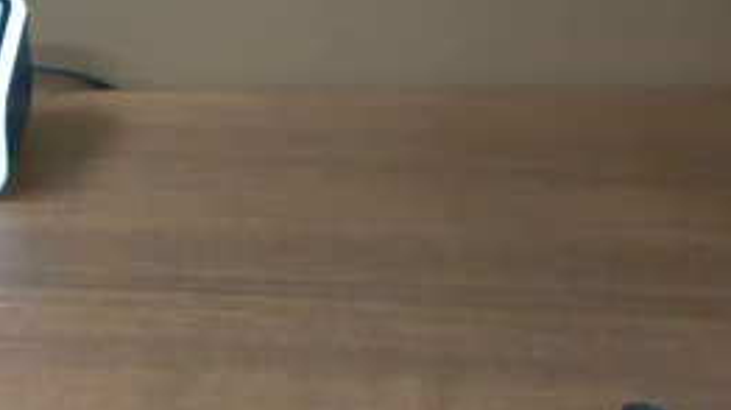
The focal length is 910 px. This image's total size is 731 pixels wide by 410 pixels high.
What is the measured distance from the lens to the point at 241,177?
0.52m

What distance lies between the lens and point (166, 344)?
39.2cm

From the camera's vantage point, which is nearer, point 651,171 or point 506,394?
point 506,394

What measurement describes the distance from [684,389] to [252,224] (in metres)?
0.21

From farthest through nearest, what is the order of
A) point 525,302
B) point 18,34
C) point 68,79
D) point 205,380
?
point 68,79
point 18,34
point 525,302
point 205,380

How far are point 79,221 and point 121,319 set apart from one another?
89mm

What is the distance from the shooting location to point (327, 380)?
0.38m

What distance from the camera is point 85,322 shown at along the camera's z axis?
400 millimetres

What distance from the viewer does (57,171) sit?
516 millimetres

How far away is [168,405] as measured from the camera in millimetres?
361

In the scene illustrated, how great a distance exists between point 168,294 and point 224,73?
243mm

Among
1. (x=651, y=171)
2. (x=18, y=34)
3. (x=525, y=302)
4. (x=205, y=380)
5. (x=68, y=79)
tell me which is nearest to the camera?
(x=205, y=380)

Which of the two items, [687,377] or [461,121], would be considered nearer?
[687,377]

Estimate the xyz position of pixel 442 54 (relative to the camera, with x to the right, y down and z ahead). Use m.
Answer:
(0.050, -0.104, 0.638)

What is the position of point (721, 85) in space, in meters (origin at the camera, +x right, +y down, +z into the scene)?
(0.235, -0.084, 0.673)

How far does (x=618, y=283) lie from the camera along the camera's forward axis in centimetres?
45.9

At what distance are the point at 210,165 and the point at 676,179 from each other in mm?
260

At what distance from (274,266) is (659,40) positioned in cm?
34.2

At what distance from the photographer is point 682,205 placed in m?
0.53

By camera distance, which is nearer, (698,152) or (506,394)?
(506,394)

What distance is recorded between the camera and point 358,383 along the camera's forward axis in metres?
0.38

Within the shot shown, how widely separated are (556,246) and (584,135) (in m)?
0.13

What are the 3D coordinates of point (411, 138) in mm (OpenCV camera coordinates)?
(26, -42, 577)
